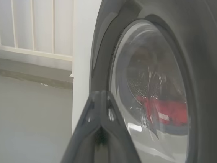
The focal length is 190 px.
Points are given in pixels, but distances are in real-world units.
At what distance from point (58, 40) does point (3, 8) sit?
21.94 inches

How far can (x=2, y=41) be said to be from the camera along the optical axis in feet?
5.410

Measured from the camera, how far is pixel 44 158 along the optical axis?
831mm

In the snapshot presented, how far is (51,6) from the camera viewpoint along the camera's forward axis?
4.534 feet

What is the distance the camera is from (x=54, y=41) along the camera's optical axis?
1504mm

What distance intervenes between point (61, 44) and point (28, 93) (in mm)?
477

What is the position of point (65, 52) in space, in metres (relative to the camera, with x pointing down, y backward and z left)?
(-0.238, -1.549, 0.360)

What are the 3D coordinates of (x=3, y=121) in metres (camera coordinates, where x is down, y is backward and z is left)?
(0.238, -1.075, 0.620)

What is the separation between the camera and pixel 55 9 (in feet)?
4.608

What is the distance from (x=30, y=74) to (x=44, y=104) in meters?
0.423

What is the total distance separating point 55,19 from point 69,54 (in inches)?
11.65

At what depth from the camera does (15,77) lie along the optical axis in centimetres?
166.4

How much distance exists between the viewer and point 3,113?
1155 mm

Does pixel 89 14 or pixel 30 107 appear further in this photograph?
pixel 30 107

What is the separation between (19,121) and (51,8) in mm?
872

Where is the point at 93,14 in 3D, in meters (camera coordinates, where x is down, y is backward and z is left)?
(-0.177, -0.494, 0.039)

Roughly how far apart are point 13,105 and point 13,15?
0.760 meters

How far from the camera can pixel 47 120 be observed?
1.123 meters

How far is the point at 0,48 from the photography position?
1.660 meters
